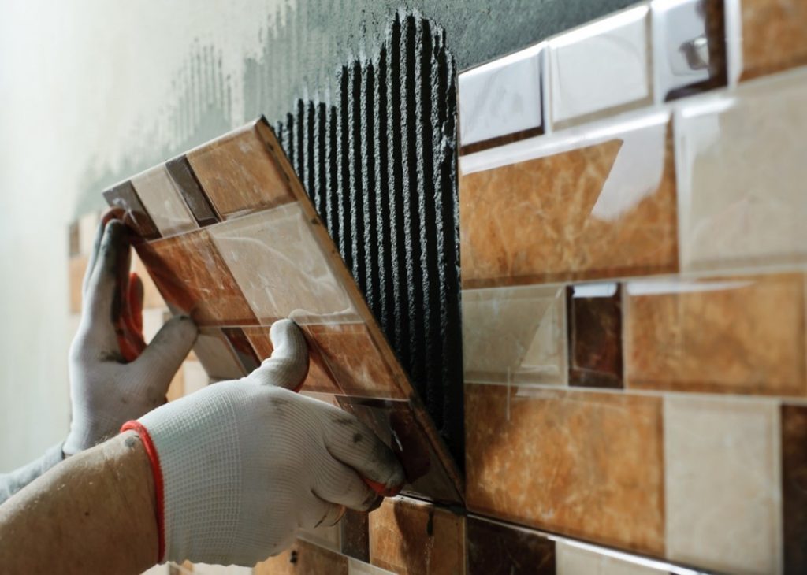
Question: If I drew a straight line from the beige tile at (x=722, y=483) to the white work glove at (x=257, y=463), how long would it be?
a: 0.523 m
b: 0.126 m
c: 0.256 m
d: 0.062 m
Answer: c

Question: Any idea how wide the white work glove at (x=257, y=463) is?
a: 0.100 m
b: 0.149 m
Answer: a

Question: Tell which is farther away: the beige tile at (x=722, y=483) or the white work glove at (x=257, y=463).
a: the beige tile
b: the white work glove
Answer: b

Question: Depth estimate for the red stripe on glove cuff, please.
a: 1.222 m
b: 0.600 m
Answer: b

